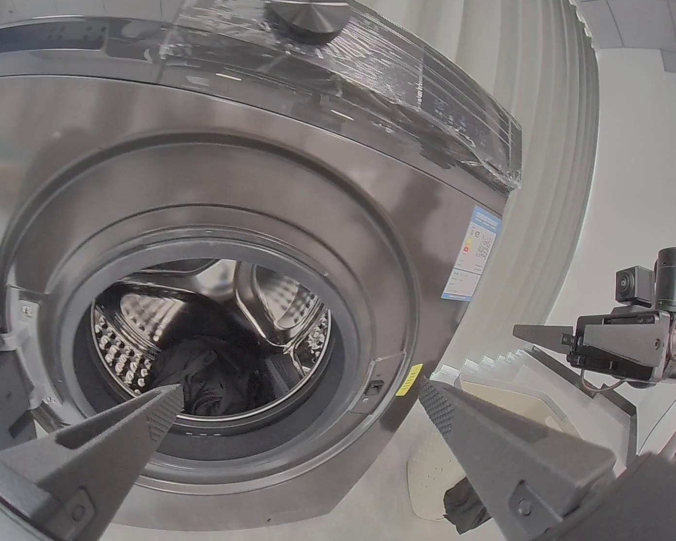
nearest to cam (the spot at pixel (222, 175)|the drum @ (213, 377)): the spot at pixel (222, 175)
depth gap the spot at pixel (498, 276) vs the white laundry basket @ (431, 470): 23.7 inches
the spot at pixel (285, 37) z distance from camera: 4.8 inches
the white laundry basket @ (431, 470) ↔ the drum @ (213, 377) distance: 23.3 inches
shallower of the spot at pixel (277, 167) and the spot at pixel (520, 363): the spot at pixel (277, 167)
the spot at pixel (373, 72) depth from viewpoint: 6.2 inches
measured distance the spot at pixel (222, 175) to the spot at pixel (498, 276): 52.0 inches
